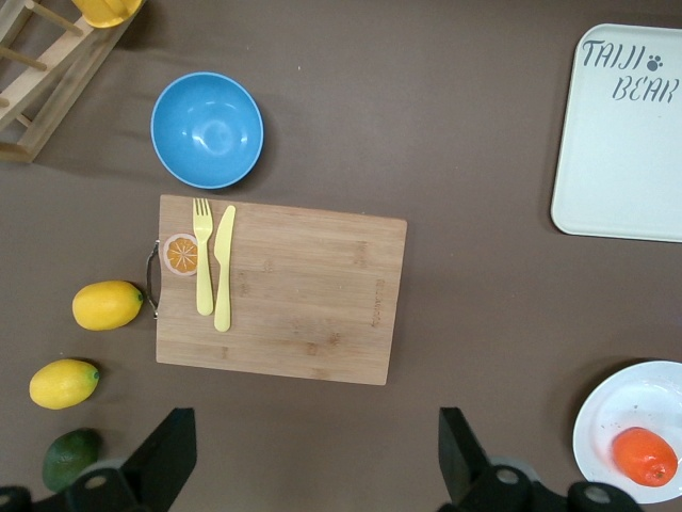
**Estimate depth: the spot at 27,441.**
62.0cm

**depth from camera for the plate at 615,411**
61.2cm

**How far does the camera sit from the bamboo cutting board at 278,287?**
57.0cm

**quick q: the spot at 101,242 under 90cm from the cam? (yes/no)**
yes

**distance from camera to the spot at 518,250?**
57.5cm

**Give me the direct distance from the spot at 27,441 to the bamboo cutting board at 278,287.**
45.7cm

